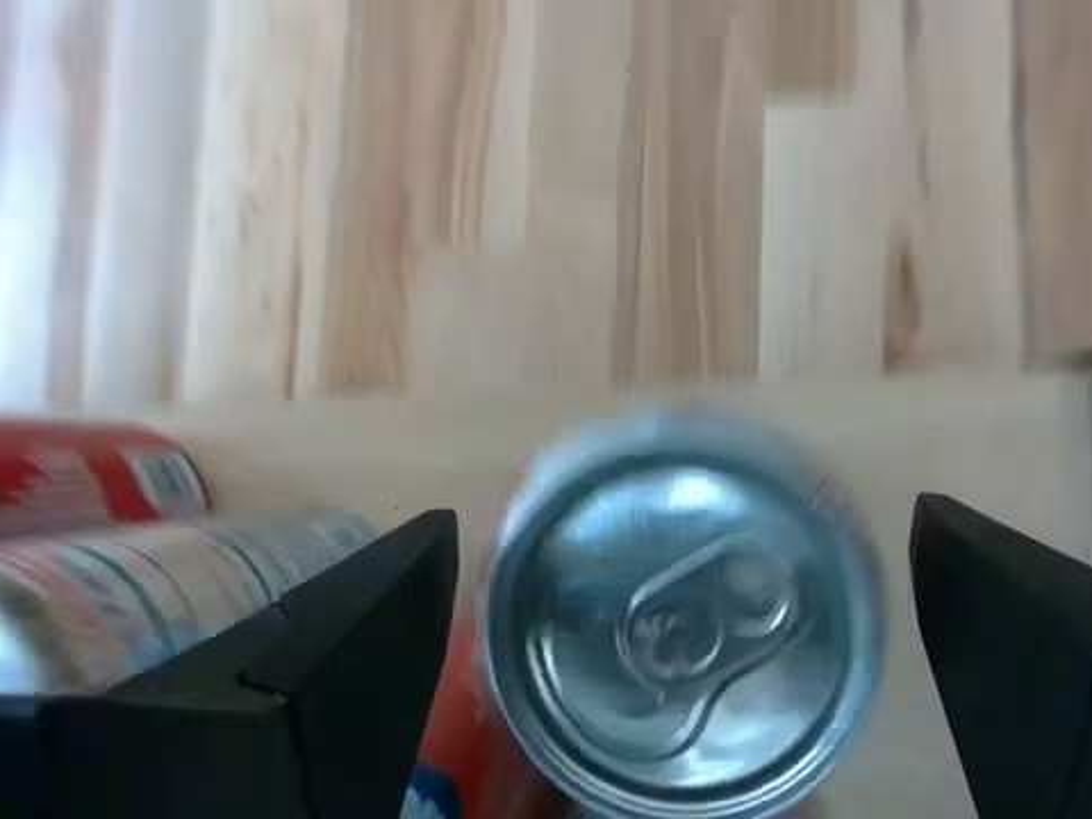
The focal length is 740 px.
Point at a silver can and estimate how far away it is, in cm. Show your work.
Pixel: (683, 629)
Edges: (483, 614), (881, 614)
Span in the image = 881 − 483 = 398 px
Physical span ≈ 5.6 cm
Depth = focal length × physical span / span in the image = 740 × 5.6 / 398 = 10.4 cm
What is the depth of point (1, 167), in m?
0.30
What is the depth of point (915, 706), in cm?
21.3
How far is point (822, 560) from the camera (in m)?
0.10
